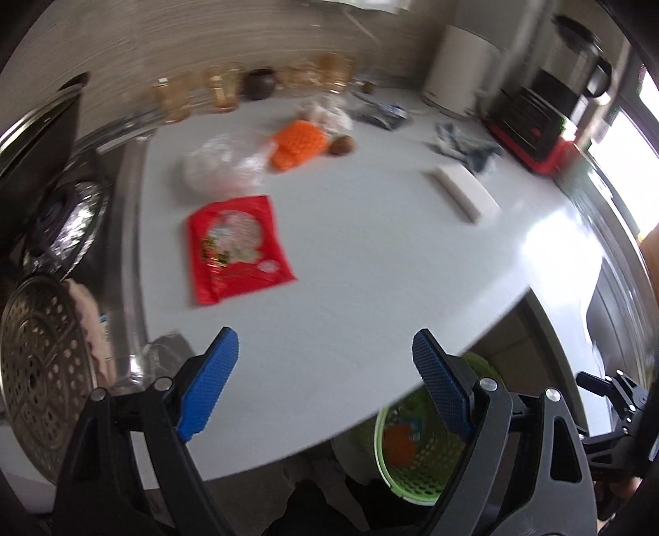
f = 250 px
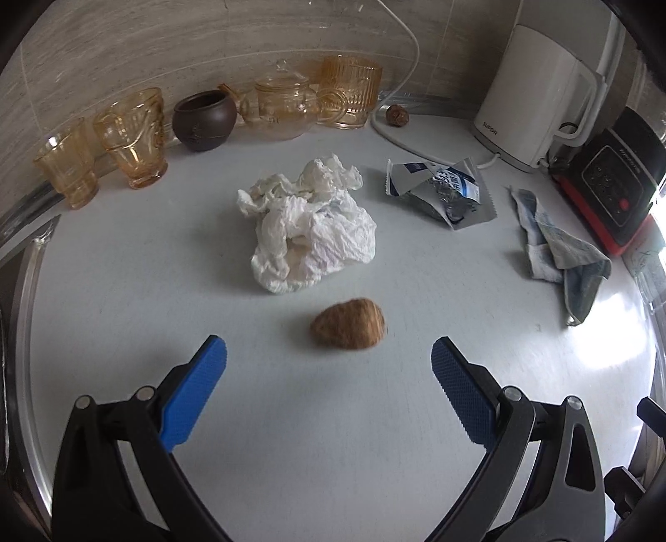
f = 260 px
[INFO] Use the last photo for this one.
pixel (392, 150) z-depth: 27.3 cm
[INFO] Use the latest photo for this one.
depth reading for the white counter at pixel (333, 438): 11.7 cm
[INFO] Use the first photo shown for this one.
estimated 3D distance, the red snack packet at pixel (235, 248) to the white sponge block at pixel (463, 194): 29.4 cm
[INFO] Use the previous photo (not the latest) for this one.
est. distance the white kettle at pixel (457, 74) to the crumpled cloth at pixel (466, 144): 24.7 cm
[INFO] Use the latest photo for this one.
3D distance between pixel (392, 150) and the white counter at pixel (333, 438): 28.8 cm
